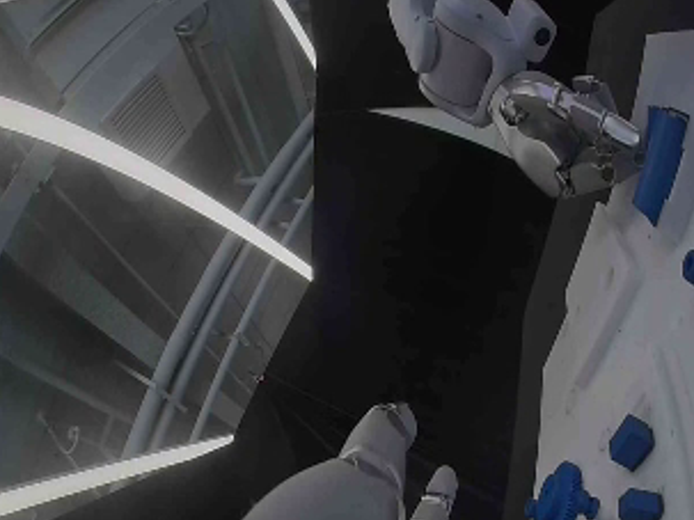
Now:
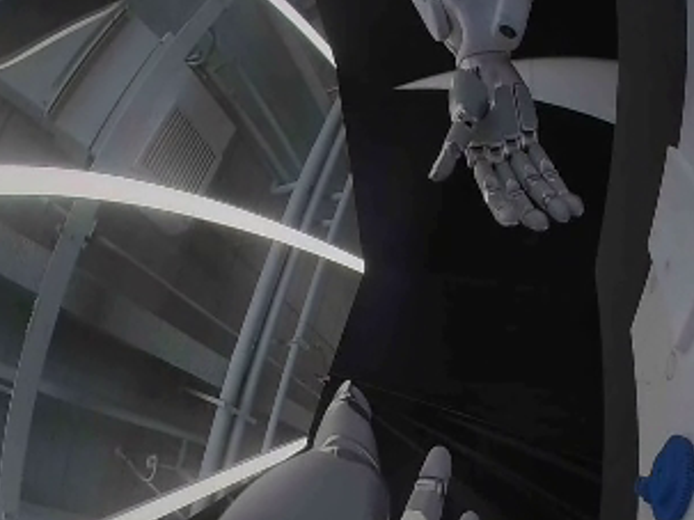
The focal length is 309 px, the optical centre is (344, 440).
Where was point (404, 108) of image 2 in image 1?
[369, 132]
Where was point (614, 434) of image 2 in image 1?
[519, 463]
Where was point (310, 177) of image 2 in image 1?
[275, 176]
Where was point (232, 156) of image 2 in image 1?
[201, 136]
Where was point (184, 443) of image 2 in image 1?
[110, 419]
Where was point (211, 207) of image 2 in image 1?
[173, 182]
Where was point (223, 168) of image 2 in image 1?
[190, 146]
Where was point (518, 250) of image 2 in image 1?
[460, 288]
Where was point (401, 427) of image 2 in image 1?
[327, 437]
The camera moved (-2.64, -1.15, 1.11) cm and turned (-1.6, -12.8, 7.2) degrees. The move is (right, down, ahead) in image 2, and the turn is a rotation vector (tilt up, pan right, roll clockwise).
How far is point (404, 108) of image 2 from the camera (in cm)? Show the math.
Match in image 1: (369, 132)
Lens distortion: too large to triangulate
Depth by eye ~ 90.6 cm
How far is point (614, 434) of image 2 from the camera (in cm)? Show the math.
Match in image 1: (519, 463)
Lens distortion: too large to triangulate
Depth by eye ~ 26.7 cm
